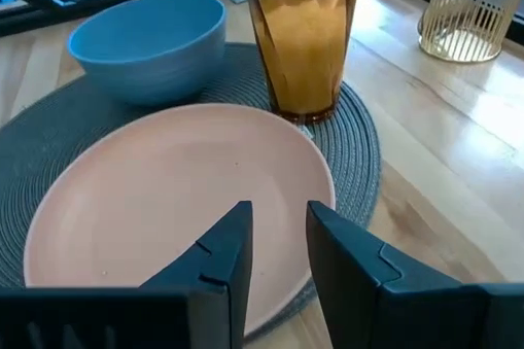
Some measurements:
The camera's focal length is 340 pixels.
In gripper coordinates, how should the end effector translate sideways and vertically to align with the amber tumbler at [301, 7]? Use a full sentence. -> The in-plane displacement from the gripper axis to the amber tumbler at [301, 7] amounts to 0.8 inches to the right and 3.0 inches up.
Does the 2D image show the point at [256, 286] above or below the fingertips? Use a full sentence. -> The point at [256, 286] appears below the fingertips in the 2D image.
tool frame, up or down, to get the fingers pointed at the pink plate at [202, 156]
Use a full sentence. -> In gripper coordinates, pointing straight at the pink plate at [202, 156] requires the gripper to move down.
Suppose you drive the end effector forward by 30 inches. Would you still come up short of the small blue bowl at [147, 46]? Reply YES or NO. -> NO
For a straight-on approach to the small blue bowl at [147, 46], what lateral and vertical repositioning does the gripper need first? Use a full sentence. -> The alignment correction needed for the small blue bowl at [147, 46] in the gripper's own frame is 5.3 inches to the left and 1.8 inches up.
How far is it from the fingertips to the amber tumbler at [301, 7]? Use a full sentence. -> Distance from the claw tips to the amber tumbler at [301, 7] is estimated at 6.9 inches.
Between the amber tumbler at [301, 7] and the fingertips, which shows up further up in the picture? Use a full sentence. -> The amber tumbler at [301, 7] is further up in the picture.
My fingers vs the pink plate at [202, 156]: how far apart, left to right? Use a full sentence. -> The sideways correction needed to align the end effector with the pink plate at [202, 156] is 2.2 inches to the left.
